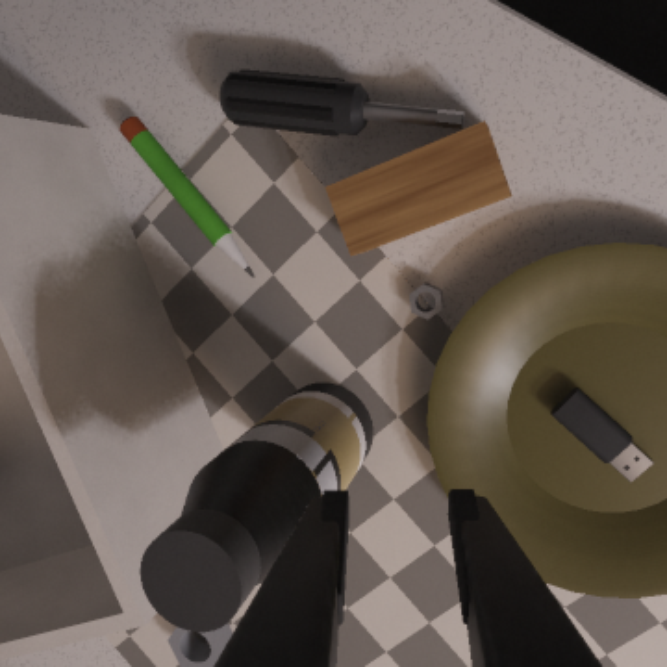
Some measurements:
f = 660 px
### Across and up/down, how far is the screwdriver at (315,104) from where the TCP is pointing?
2.8 centimeters to the left, 6.0 centimeters up

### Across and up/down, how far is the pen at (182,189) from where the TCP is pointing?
8.7 centimeters to the left, 2.4 centimeters up

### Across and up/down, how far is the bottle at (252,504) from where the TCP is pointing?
4.1 centimeters to the left, 4.0 centimeters down

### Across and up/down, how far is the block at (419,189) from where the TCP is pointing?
1.1 centimeters to the right, 3.2 centimeters up

